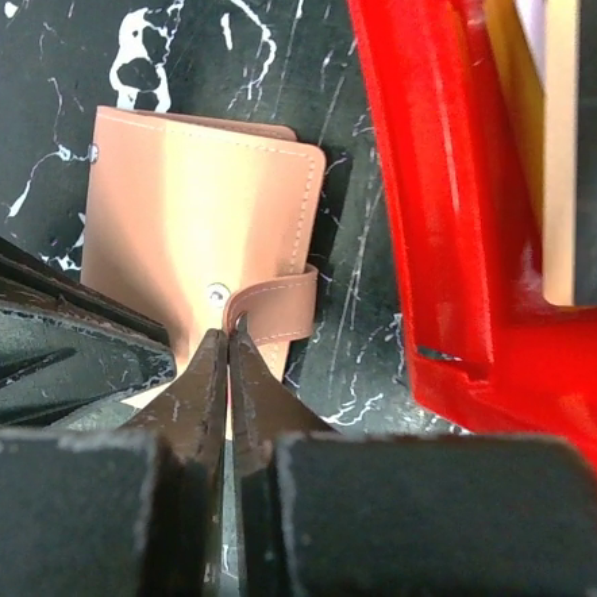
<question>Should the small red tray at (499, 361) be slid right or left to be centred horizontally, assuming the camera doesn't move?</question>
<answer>Left.</answer>
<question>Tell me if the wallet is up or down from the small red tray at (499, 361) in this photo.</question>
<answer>Up.</answer>
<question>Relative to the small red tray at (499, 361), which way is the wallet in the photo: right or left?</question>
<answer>Left.</answer>
